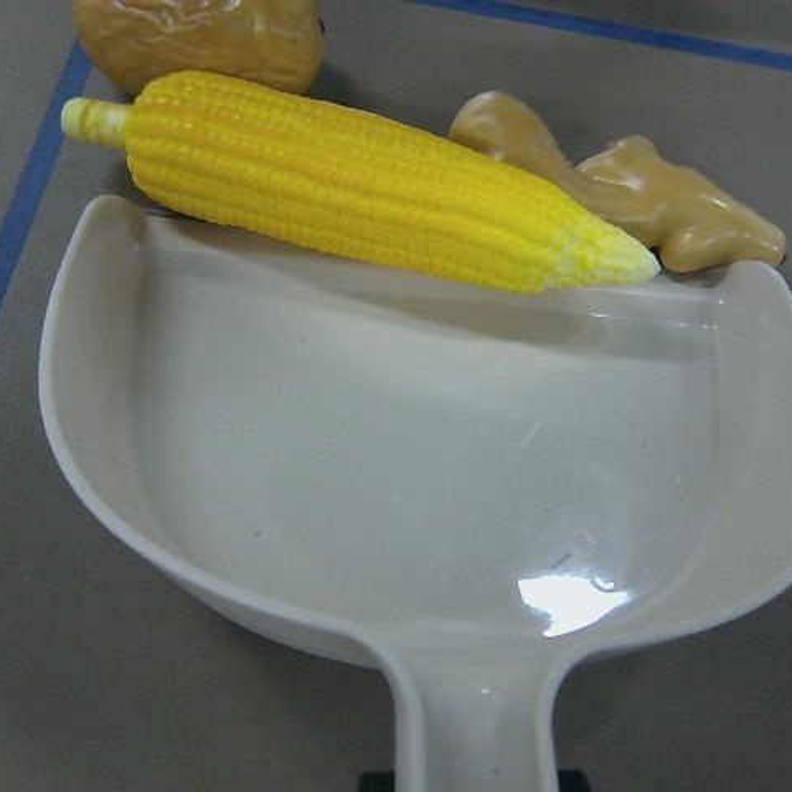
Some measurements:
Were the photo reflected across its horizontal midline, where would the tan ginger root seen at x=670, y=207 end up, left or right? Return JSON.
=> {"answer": "right"}
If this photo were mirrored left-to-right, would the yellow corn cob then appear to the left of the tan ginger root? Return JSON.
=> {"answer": "no"}
